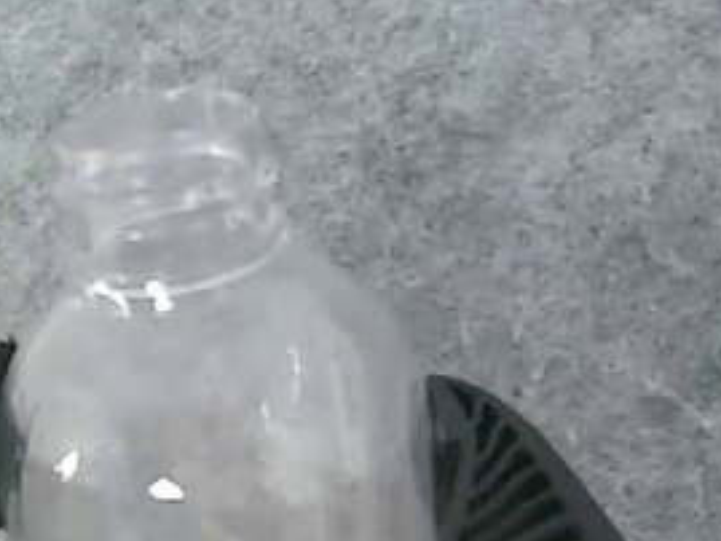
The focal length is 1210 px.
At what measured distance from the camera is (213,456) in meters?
0.134

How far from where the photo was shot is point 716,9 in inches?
9.23

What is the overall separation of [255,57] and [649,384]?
109 mm

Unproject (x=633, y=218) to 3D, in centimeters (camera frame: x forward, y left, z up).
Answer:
(22.4, -5.0, 1.0)

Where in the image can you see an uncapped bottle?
(164,191)

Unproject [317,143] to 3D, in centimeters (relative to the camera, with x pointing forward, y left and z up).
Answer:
(24.9, 0.9, 2.6)

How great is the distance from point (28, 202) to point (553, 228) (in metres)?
0.116

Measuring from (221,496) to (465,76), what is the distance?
0.437 ft

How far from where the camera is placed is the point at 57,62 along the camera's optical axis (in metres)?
0.277

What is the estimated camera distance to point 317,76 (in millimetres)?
255

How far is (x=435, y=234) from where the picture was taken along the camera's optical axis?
23.4 cm

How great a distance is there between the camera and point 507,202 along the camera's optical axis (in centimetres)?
23.2

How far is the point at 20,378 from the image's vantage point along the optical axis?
13.6 cm

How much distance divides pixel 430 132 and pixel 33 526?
0.132 metres

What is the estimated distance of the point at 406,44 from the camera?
0.251 m
